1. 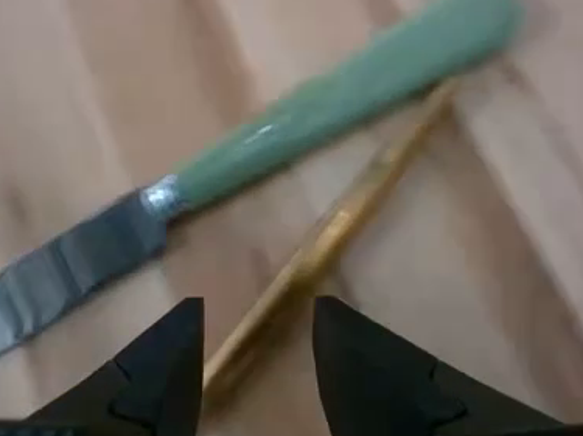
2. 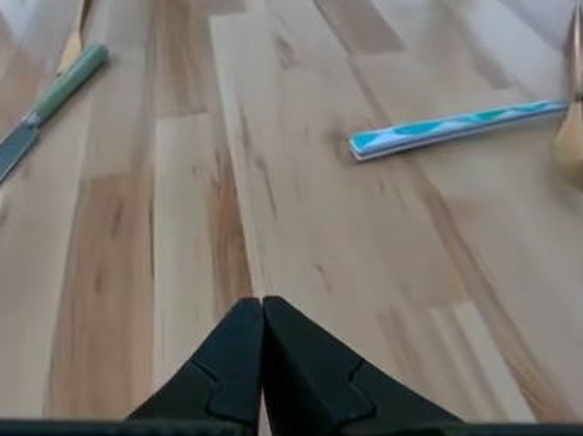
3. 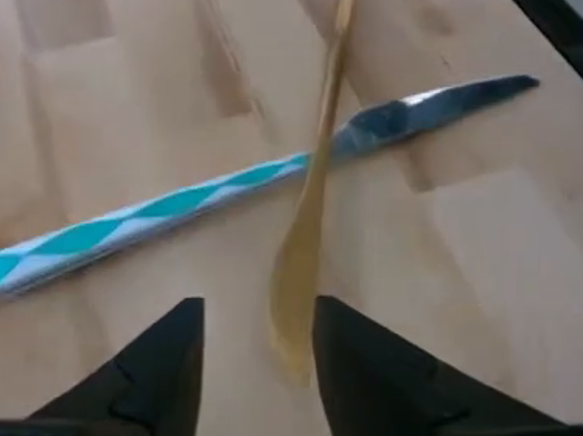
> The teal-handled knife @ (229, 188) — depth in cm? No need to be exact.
17 centimeters
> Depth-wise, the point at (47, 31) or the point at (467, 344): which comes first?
the point at (467, 344)
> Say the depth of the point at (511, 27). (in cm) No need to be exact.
24 centimeters
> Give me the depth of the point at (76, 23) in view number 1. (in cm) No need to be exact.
14 centimeters
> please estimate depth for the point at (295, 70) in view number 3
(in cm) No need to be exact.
21 centimeters
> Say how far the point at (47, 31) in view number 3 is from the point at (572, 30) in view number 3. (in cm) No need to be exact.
23 centimeters
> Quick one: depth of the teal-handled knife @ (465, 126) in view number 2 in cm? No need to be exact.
28 centimeters
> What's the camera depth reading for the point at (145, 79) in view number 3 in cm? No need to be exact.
20 centimeters
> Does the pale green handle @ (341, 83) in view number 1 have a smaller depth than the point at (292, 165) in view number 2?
yes
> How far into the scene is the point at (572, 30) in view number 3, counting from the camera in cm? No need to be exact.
23 centimeters
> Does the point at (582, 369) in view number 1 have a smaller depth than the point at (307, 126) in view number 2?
yes
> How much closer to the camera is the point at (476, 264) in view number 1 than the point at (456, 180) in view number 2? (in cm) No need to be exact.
14 centimeters
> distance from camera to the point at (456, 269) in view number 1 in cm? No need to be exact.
12 centimeters
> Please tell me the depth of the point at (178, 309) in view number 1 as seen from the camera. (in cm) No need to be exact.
9 centimeters
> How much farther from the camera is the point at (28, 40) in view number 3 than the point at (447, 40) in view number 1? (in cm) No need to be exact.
8 centimeters
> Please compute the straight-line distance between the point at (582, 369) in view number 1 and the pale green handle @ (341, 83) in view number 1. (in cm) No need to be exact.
8 centimeters
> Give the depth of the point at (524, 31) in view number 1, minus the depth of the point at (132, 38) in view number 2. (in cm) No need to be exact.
-26 centimeters
